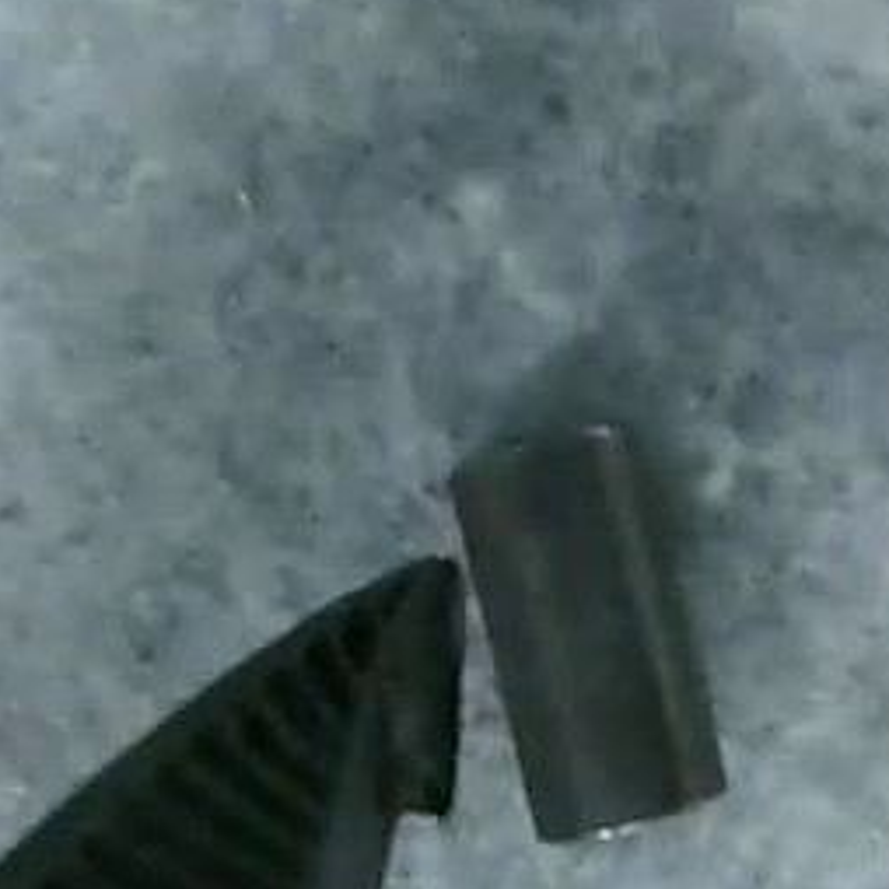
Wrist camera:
the dark sleeve_width: 0.018 metres
approx. length of the dark sleeve: 0.034 metres
